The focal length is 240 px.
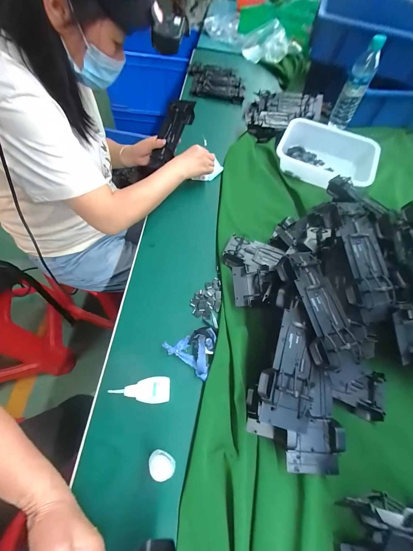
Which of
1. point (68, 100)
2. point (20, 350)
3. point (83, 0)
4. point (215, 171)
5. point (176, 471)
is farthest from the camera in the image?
point (20, 350)

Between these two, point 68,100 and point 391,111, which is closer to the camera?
point 68,100

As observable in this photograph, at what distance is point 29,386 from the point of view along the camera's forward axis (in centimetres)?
98.7

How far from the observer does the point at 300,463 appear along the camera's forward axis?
31.1cm

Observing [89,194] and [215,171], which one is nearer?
[89,194]

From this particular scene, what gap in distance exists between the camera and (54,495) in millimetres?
261

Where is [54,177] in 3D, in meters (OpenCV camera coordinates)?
(-0.260, -0.167, 0.401)

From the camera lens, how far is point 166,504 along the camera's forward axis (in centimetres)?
28.6

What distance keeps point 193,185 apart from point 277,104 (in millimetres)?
429

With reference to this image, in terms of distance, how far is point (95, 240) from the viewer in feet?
2.133

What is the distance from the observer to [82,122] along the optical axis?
19.05 inches

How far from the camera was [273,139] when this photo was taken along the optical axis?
27.96 inches

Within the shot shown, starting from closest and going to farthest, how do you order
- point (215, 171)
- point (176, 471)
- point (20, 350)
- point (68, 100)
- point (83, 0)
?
1. point (176, 471)
2. point (83, 0)
3. point (68, 100)
4. point (215, 171)
5. point (20, 350)

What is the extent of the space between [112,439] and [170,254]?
1.228ft

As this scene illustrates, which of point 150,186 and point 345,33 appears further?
point 345,33

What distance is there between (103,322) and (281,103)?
1.000m

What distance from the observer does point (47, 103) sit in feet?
1.254

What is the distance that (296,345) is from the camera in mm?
334

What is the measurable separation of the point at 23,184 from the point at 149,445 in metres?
0.483

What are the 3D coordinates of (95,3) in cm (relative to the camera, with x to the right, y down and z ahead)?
(-16.3, -40.0, 34.7)

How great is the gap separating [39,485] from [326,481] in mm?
364

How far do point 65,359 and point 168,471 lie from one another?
86.8cm

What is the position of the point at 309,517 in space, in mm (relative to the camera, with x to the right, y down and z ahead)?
(136, 317, 309)
